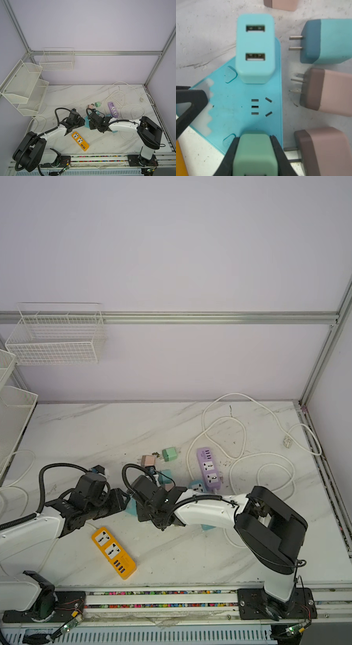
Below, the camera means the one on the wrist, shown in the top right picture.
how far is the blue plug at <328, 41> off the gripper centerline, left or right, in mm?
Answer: 78 mm to the right.
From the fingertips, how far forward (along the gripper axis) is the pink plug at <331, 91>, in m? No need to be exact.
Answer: 0.02 m.
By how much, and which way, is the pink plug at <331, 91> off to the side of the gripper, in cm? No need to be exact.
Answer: 8 cm to the right.
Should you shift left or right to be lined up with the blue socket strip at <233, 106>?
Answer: Left.
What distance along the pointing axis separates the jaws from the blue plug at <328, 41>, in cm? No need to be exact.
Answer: 5 cm.
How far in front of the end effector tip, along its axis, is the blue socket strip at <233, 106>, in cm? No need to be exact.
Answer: 2 cm.
